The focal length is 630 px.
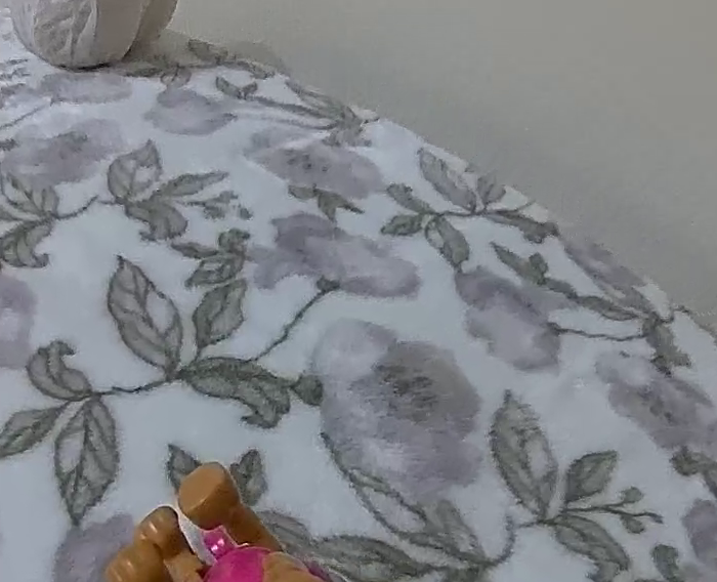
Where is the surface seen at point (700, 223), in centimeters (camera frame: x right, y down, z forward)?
(20.6, -5.3, 34.7)

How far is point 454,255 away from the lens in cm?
29.2

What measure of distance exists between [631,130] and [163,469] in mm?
326

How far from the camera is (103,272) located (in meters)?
0.225

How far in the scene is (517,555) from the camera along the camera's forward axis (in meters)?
0.176

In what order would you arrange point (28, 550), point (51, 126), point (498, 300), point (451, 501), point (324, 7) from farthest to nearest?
point (324, 7) → point (51, 126) → point (498, 300) → point (451, 501) → point (28, 550)

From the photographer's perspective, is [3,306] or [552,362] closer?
[3,306]

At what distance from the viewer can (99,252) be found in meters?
0.233

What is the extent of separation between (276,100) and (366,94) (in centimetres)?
8.9

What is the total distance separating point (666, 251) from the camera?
1.200 ft

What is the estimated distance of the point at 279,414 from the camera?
0.637ft

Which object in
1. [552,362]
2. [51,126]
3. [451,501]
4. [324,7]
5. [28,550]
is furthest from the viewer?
[324,7]

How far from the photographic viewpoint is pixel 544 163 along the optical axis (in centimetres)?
39.2

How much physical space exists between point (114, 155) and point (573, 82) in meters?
0.265

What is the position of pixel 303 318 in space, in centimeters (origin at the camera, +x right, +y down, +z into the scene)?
(-2.0, 1.0, 23.2)

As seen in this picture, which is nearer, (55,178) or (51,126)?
(55,178)

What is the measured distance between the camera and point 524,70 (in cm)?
37.7

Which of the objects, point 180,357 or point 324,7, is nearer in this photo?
point 180,357

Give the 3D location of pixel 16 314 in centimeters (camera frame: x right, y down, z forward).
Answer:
(-11.9, 0.2, 19.9)

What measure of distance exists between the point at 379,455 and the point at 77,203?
17.1 cm

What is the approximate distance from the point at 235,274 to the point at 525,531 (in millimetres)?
142

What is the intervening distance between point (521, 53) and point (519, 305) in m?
0.190

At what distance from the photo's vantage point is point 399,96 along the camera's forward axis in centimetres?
43.1
